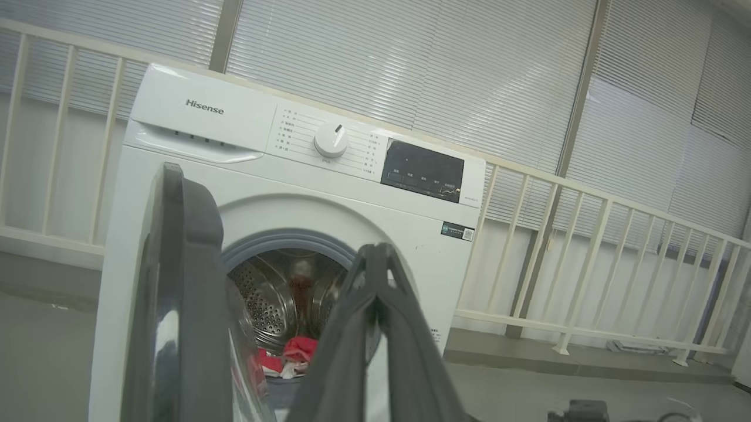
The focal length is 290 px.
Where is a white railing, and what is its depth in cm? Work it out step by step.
Location: (567, 326)
Edges: (542, 329), (587, 186)
Span in pixels = √((587 − 542)² + (329 − 186)²) = 150 px
True span ≈ 87.2 cm
Distance = focal length × true span ÷ span in pixels = 290 × 87.2 ÷ 150 = 168.6 cm
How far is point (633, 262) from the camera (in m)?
1.703
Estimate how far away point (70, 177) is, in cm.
105.3
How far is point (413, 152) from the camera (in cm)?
48.7
